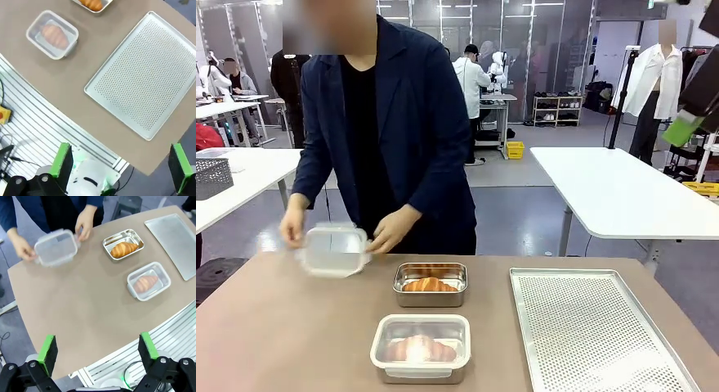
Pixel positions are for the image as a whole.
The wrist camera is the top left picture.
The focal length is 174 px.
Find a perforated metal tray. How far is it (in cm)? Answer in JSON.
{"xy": [148, 75], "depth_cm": 62.7}
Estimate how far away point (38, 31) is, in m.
0.60
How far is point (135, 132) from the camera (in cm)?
62.8
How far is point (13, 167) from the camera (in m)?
0.75
